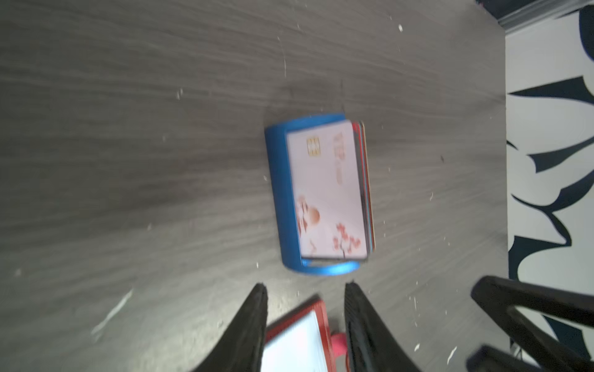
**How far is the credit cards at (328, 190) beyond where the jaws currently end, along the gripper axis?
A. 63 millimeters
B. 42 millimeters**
A

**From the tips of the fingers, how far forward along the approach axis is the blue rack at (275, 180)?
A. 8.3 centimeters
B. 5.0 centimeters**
A

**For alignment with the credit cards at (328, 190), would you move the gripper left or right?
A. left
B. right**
B

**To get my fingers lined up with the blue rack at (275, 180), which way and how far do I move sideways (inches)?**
left 0.7 inches

